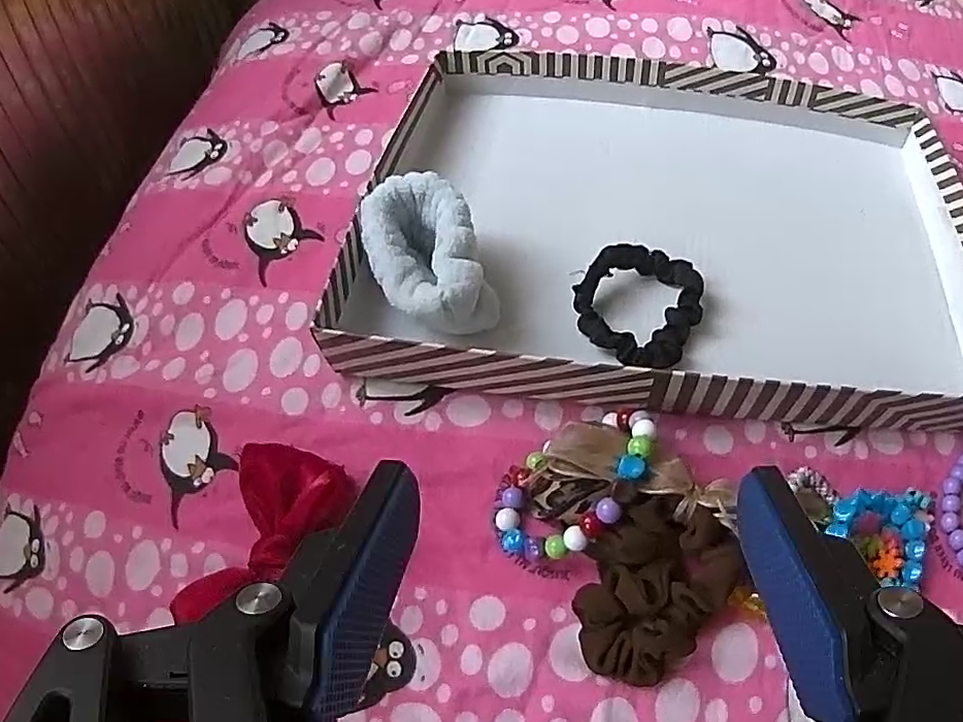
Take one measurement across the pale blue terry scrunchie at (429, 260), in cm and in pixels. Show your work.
True size ≈ 5.0 cm
Edges: (372, 275), (479, 241)
Size in the image = sqrt((479 - 372)^2 + (275 - 241)^2) = 112 px
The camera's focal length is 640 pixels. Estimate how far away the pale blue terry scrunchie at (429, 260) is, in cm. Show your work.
Distance = focal length * true size / size in the image = 640 * 5.0 / 112 = 28.6 cm
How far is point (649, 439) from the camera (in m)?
0.23
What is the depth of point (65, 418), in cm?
26.0
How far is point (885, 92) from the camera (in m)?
0.43
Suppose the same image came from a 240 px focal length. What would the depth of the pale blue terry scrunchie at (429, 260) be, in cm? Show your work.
Distance = focal length * true size / size in the image = 240 * 5.0 / 112 = 10.7 cm
